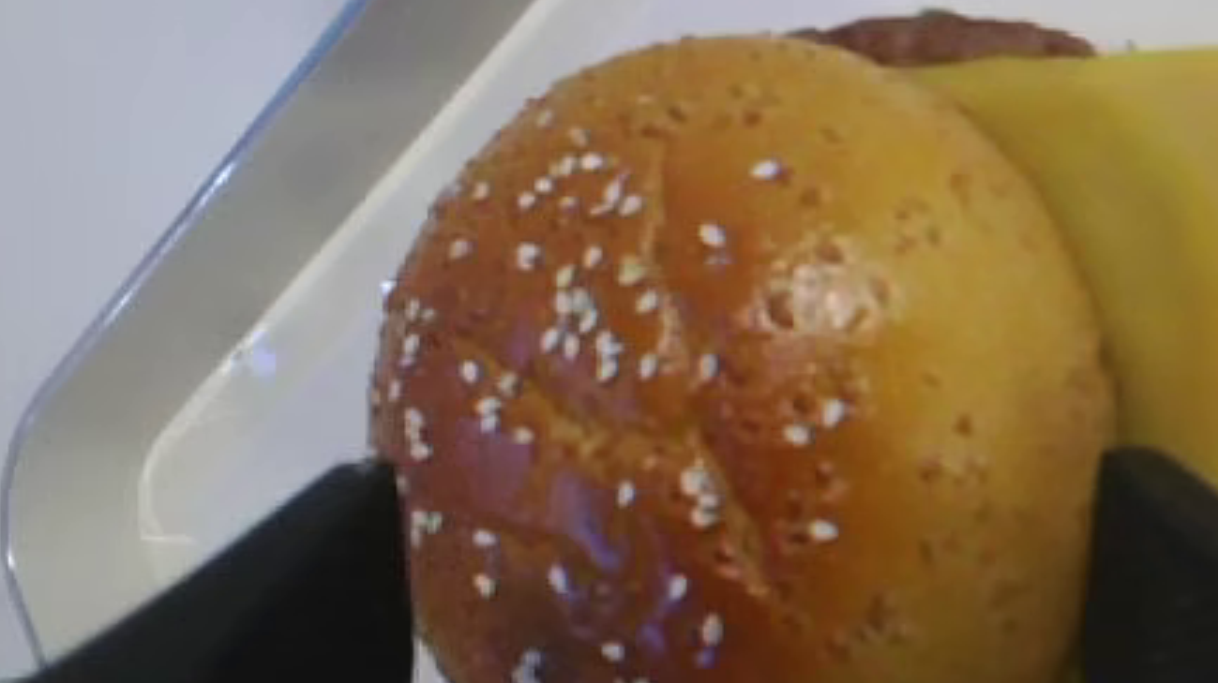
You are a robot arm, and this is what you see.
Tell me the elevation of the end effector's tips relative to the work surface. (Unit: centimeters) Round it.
9 cm.

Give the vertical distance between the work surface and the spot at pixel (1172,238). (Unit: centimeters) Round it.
6 cm.

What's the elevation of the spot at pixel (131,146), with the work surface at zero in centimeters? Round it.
0 cm.

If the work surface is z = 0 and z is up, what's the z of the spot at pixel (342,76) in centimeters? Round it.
2 cm.

